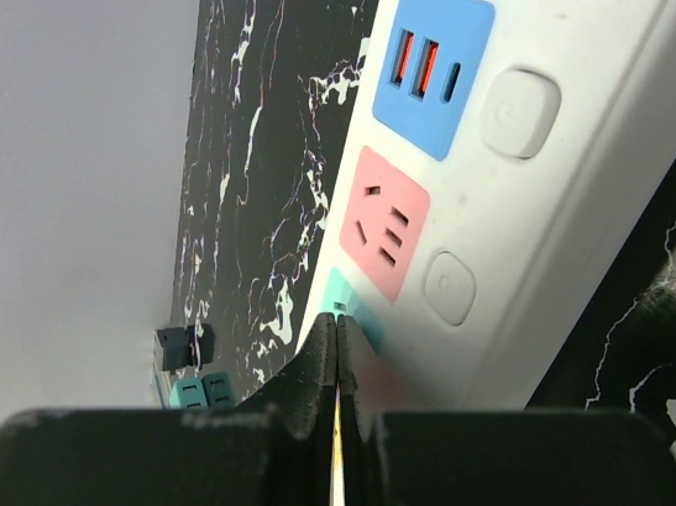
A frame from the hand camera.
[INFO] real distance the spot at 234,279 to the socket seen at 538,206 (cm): 28.1
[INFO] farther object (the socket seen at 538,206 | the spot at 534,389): spot at 534,389
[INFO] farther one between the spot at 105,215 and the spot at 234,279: spot at 105,215
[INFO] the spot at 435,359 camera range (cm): 11.7
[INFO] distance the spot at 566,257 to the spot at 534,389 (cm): 4.4
